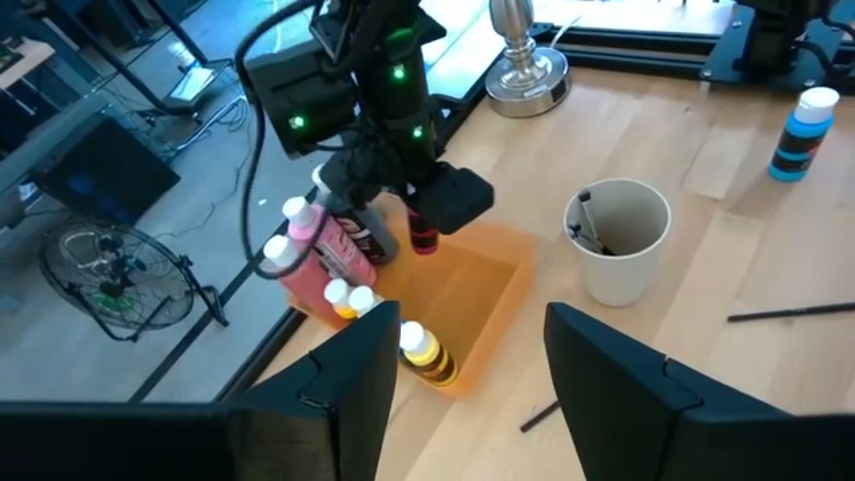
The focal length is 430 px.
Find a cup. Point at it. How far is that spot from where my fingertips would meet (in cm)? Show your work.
Where the fingertips would meet: pixel (471, 320), depth ≈ 11.0 cm
Cup: pixel (628, 206), depth ≈ 40.1 cm
Ahead = object depth − fingertip depth = 40.1 − 11.0 = 29.1 cm
Right of the fingertips ≈ 17.3 cm
Down from the fingertips ≈ -5.5 cm
Distance = √(ahead² + right² + down²) = √(29.1² + 17.3² + (-5.5)²) = 34.3 cm
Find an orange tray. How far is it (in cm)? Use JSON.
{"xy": [458, 287], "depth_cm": 53.0}
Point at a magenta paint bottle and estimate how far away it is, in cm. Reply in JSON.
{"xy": [339, 253], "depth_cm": 50.6}
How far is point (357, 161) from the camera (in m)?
0.367
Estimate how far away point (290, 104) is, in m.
0.314
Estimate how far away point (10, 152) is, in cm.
238.1
